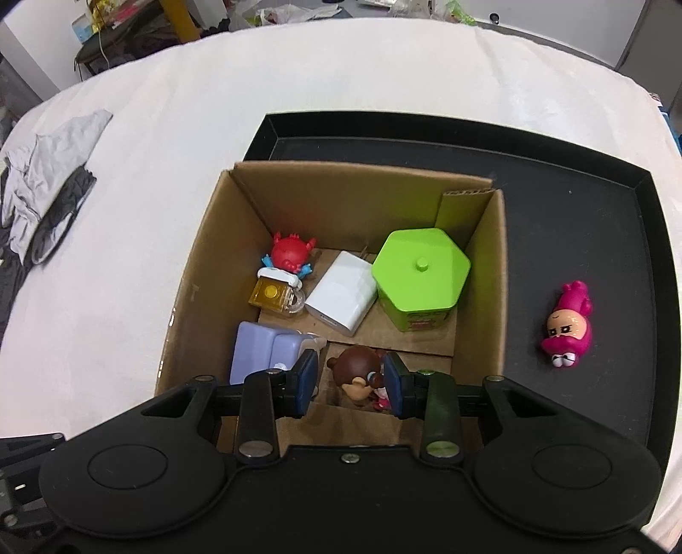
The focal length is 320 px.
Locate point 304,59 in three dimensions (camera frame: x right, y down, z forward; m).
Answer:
(-0.062, -0.297, 0.350)

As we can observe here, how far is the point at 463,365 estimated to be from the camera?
0.560 feet

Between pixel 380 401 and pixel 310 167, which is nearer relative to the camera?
pixel 310 167

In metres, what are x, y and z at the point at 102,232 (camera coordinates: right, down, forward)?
(-0.307, -0.060, 0.303)

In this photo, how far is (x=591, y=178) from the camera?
0.816ft

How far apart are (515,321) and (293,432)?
0.597 feet

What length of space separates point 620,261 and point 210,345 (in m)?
0.35

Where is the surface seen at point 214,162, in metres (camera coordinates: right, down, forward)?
(-0.147, -0.129, 0.306)

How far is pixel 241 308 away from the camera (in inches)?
7.91

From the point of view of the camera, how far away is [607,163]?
8.94 inches

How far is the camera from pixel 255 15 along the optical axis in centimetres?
94.2

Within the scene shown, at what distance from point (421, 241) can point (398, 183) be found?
0.132 ft

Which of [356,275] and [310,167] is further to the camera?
[356,275]

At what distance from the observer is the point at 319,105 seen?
0.32 m

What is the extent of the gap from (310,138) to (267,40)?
0.27m

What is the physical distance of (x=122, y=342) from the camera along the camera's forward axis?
0.25 meters

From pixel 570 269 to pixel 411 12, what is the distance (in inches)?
51.62

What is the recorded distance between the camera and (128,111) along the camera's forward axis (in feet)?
1.28

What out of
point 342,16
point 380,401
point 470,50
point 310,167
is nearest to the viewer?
point 310,167

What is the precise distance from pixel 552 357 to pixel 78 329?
18.28 inches

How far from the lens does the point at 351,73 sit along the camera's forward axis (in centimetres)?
32.9

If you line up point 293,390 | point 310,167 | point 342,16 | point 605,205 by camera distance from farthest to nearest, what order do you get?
point 342,16, point 605,205, point 310,167, point 293,390

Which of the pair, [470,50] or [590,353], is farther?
[470,50]
